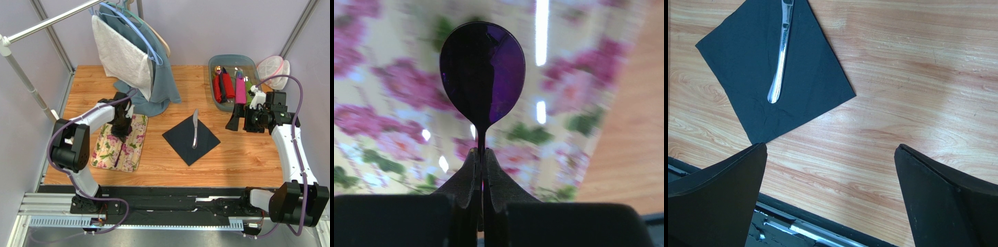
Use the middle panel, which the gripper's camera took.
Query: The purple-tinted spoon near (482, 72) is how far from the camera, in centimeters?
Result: 11.3 centimeters
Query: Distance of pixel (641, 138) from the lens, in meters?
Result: 0.192 meters
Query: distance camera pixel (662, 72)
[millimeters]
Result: 149 millimeters
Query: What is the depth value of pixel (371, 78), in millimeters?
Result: 124 millimeters
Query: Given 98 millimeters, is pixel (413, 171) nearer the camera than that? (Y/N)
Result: N
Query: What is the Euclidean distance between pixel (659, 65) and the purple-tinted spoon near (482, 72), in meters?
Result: 0.113 meters
